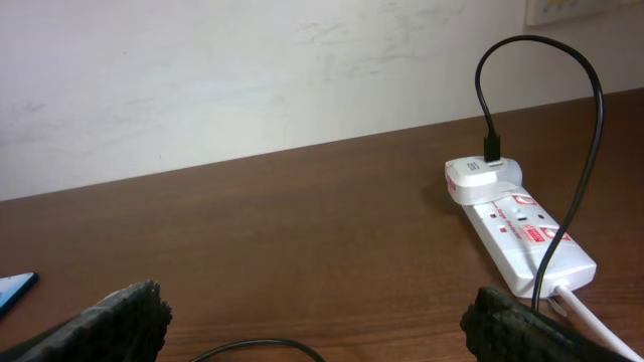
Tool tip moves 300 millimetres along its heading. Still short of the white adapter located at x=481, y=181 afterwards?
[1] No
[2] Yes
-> 1
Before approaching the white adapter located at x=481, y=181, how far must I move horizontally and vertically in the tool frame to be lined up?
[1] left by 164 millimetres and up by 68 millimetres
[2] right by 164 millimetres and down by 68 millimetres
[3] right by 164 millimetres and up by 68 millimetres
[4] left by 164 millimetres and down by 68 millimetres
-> 2
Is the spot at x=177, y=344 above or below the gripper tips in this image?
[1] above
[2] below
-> 2
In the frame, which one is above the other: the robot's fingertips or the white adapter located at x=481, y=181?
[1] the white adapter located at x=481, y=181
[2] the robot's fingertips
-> 1
